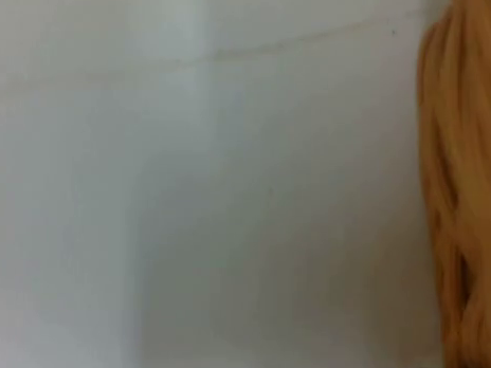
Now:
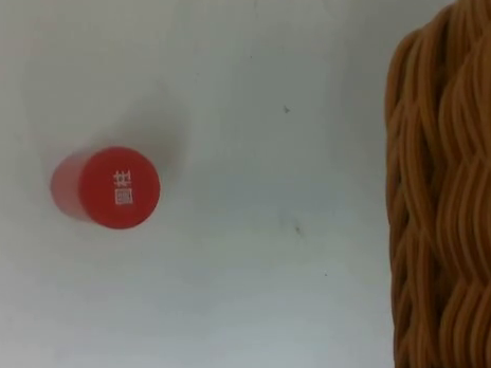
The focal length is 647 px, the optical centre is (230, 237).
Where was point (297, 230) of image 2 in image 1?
out of view
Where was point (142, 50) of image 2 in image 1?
out of view
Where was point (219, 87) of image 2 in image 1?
out of view
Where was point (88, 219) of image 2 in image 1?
out of view
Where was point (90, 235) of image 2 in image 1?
out of view
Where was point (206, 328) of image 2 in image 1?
out of view
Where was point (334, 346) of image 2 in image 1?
out of view
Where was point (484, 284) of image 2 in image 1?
moved
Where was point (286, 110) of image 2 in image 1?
out of view
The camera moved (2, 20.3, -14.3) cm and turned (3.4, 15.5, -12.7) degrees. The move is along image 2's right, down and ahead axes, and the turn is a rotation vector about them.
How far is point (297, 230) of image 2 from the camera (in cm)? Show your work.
Match in image 1: out of view, so can't triangulate
Depth by eye ≈ 32.4 cm
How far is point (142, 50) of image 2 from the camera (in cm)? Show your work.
Match in image 1: out of view, so can't triangulate
Depth by eye ≈ 28.5 cm
